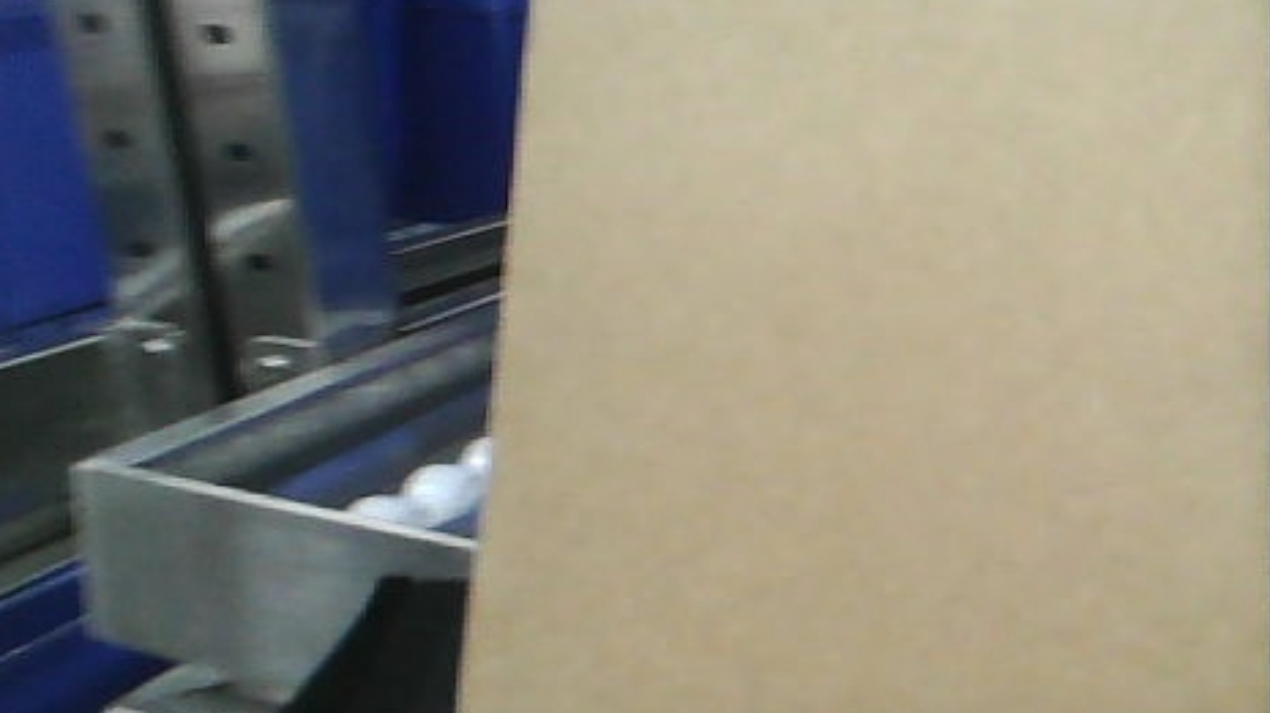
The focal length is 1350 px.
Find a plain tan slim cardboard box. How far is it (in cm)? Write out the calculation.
Location: (869, 678)
Edges: (506, 334), (1268, 337)
Size in pixels = sqrt((1268 - 506)**2 + (337 - 334)**2) = 762 px
Physical size ~ 4.9 cm
Distance = focal length * physical size / size in pixels = 1350 * 4.9 / 762 = 8.7 cm
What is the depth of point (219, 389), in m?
0.630
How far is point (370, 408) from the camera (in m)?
0.587
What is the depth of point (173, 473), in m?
0.482
